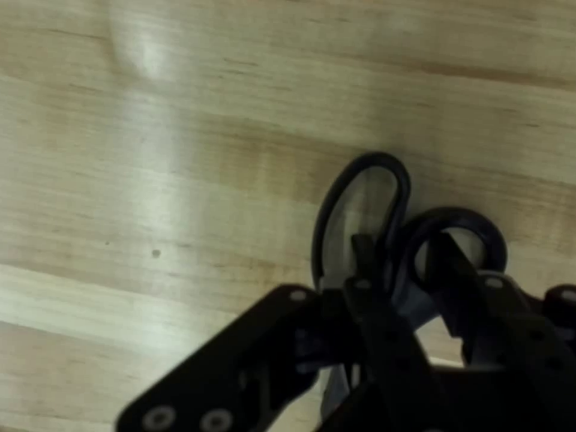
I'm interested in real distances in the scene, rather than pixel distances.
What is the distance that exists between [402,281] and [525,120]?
74mm

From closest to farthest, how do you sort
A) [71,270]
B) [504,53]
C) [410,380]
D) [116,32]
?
[410,380], [504,53], [116,32], [71,270]

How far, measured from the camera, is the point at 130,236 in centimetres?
18.7

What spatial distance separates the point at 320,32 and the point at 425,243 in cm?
8.8

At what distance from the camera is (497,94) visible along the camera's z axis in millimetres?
153

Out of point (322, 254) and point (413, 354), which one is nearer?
point (413, 354)

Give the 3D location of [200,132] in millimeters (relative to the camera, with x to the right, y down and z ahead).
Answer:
(-33, -32, 174)

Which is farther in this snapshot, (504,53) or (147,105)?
(147,105)

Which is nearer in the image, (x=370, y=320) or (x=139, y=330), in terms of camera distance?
(x=370, y=320)

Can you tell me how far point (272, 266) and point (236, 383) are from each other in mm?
92

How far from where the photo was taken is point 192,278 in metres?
0.187

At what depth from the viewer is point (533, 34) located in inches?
5.79

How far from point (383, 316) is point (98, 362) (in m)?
0.151

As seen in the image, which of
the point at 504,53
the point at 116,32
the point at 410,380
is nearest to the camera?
the point at 410,380

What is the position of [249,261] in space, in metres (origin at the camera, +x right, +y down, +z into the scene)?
(-0.015, 0.018, 0.181)

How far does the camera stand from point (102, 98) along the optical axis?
177 mm

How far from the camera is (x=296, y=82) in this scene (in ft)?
0.537

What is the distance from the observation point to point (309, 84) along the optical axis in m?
0.163

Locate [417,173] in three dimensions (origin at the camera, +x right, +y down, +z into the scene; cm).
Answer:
(4.9, -1.6, 16.3)

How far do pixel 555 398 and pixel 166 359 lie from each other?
0.161 meters

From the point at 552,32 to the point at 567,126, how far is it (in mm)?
33

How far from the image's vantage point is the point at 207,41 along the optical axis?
166 millimetres

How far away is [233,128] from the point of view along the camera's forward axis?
17.1 centimetres
